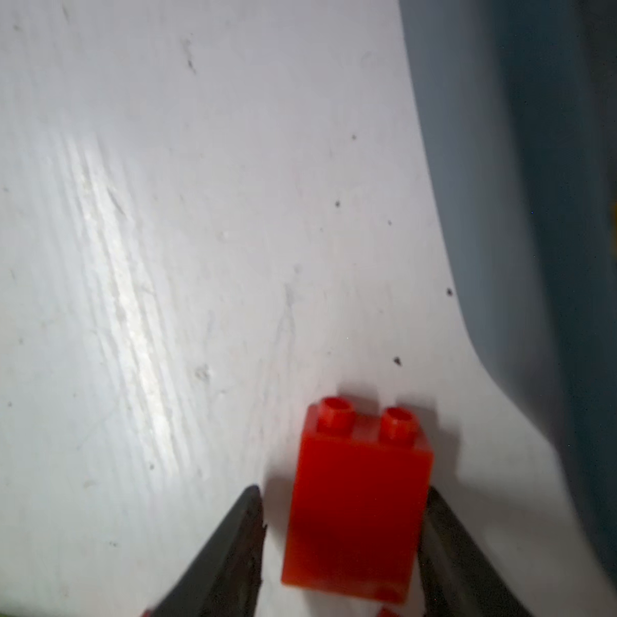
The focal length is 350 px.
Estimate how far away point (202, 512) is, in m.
0.103
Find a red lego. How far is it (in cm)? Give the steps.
Position in the image: (366, 457)
Opposite edges: (293, 488), (424, 510)
Apparent size = √((424 - 293)² + (510 - 488)²) = 133 px
True size ≈ 3.1 cm
Depth = focal length · true size / apparent size = 350 · 3.1 / 133 = 8.2 cm
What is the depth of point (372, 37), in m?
0.087
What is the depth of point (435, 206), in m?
0.091
